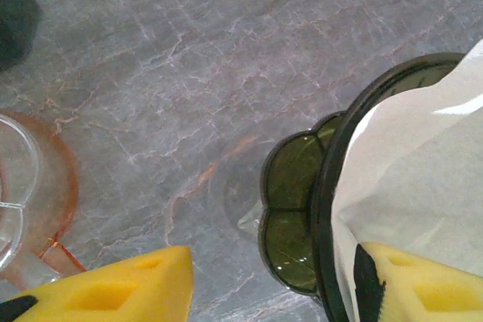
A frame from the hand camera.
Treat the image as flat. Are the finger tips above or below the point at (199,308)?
In the image, the finger tips are above the point at (199,308).
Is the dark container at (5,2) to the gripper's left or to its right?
I'm going with left.
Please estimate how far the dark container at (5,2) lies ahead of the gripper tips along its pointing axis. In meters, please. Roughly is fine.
0.15 meters along the approach axis.
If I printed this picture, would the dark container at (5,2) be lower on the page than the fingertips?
No.
